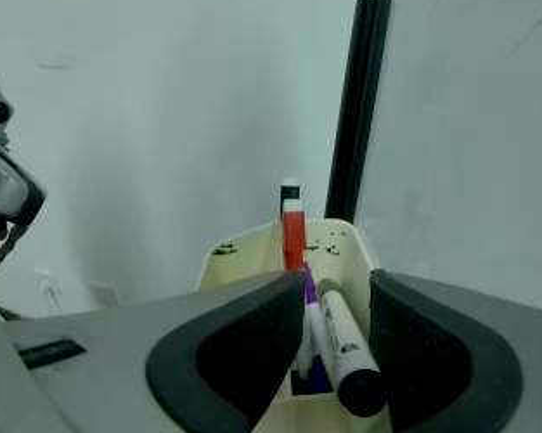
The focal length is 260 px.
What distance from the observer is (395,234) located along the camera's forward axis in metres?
0.12

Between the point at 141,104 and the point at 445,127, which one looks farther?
the point at 141,104

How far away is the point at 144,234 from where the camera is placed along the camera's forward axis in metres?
0.69

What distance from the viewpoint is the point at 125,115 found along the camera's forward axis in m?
0.54

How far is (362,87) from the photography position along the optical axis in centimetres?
15.1

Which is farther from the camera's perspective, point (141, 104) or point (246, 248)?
point (141, 104)

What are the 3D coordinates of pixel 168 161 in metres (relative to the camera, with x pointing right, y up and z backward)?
(-0.234, 0.114, -0.592)

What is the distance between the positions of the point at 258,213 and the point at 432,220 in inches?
22.66

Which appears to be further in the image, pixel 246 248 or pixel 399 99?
pixel 246 248

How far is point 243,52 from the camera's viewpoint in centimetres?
47.3

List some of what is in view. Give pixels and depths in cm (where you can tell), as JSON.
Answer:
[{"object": "black cap", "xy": [362, 394]}, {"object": "red marker", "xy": [291, 227], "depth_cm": 16.3}, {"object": "cream holder", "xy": [239, 257], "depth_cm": 20.1}, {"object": "black frame bar", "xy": [354, 104], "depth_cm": 16.2}]

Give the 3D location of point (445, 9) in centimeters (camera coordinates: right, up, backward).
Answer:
(6.3, 7.5, -6.2)

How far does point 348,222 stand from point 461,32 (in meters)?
0.15

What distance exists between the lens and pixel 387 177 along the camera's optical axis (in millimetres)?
130

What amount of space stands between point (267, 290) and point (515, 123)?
94 mm

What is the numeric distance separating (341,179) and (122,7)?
23.49 inches

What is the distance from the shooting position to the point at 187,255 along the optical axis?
717mm

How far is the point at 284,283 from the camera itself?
0.354 ft
